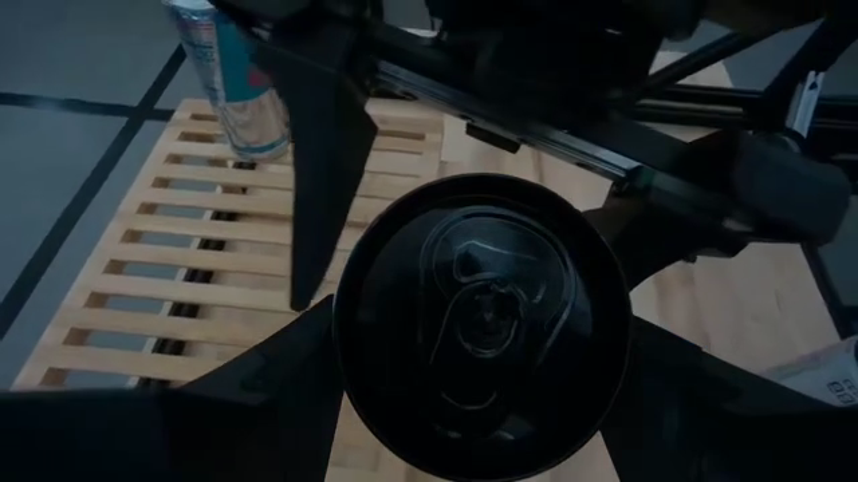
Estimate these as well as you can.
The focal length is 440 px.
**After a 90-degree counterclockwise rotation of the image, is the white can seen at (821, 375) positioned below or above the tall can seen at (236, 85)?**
above

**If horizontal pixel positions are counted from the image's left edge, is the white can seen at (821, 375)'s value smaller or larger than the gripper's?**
larger

